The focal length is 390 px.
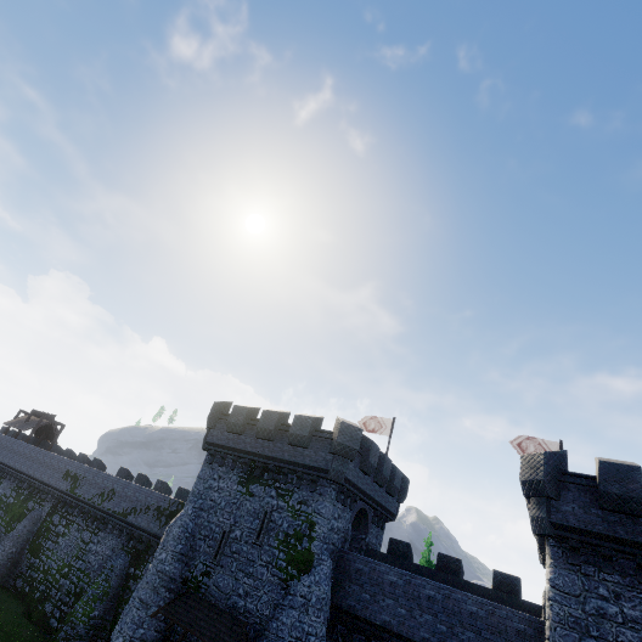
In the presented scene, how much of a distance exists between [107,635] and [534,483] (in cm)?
2818

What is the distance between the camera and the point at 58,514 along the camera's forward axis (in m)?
33.1

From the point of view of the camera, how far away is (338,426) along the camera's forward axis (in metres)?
22.3

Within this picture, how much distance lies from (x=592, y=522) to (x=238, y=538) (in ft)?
55.8

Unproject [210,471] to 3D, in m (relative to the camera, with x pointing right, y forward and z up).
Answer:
(-7.36, 25.23, -10.06)

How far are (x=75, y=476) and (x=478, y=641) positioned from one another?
33.9m

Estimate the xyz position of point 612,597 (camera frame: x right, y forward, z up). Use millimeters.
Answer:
(10479, 14679, -10116)

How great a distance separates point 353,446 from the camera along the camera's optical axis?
71.4ft

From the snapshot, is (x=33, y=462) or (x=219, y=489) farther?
(x=33, y=462)

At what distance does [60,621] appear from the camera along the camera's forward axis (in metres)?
26.9

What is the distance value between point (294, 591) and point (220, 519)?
6306 mm

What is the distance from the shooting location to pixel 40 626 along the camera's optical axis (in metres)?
27.4

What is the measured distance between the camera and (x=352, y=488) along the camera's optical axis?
22515 mm

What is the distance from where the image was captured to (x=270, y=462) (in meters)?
23.2

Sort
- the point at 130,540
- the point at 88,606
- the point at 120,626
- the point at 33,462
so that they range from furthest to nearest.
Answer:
the point at 33,462, the point at 130,540, the point at 88,606, the point at 120,626

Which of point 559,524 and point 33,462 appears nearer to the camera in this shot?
point 559,524

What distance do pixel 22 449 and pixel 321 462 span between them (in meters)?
38.0

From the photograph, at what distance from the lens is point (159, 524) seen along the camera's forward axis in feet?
90.5

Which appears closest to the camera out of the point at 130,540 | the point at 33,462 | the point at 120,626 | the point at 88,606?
the point at 120,626

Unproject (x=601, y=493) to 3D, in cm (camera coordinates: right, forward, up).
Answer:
(1084, 1578, -680)

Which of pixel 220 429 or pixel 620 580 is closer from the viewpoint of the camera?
pixel 620 580

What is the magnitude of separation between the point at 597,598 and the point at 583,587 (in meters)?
0.48

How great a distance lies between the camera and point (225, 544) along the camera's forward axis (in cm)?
2184
